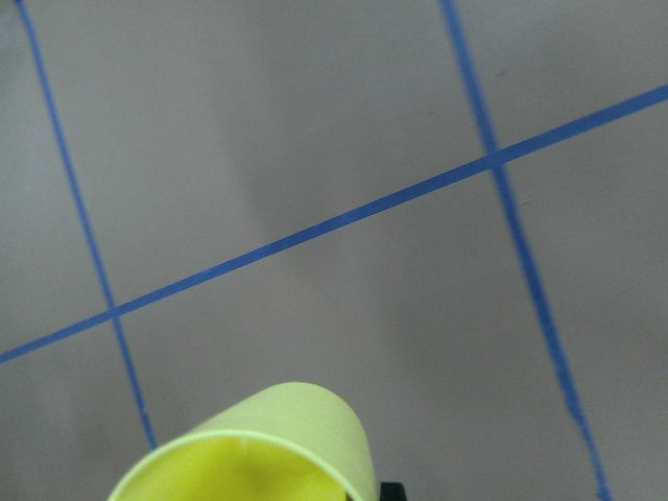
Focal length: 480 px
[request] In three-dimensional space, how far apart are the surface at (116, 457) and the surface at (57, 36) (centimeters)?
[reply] 46 centimeters
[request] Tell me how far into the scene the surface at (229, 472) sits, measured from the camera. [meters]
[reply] 0.15 meters
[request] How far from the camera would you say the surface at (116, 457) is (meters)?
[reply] 0.53 meters
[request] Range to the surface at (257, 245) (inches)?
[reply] 17 inches
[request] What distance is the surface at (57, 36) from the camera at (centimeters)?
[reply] 51 centimeters
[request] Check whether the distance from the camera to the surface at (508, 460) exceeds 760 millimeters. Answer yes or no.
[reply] No
